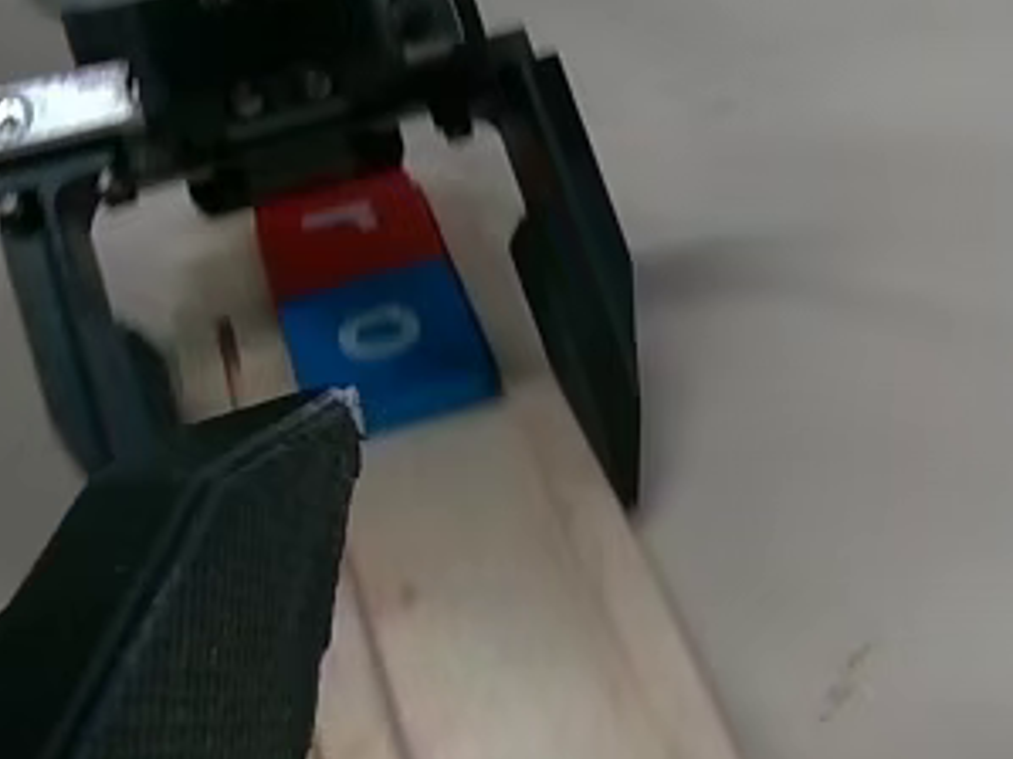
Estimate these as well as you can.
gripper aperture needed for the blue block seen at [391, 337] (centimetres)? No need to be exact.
approximately 3 centimetres

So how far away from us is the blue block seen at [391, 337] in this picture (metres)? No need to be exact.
approximately 0.23 metres

